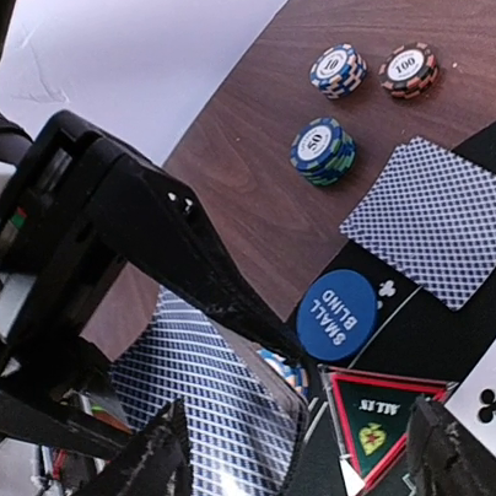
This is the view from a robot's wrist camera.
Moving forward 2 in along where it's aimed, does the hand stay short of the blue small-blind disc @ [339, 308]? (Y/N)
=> Y
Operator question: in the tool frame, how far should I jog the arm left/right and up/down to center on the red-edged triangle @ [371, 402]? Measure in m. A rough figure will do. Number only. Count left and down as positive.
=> [-0.03, 0.06]
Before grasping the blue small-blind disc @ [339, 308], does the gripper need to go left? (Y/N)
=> N
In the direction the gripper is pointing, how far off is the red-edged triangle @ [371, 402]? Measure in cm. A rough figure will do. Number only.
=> 6
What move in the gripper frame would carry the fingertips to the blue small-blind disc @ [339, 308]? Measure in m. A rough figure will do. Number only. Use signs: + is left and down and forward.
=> [-0.02, 0.05, 0.11]
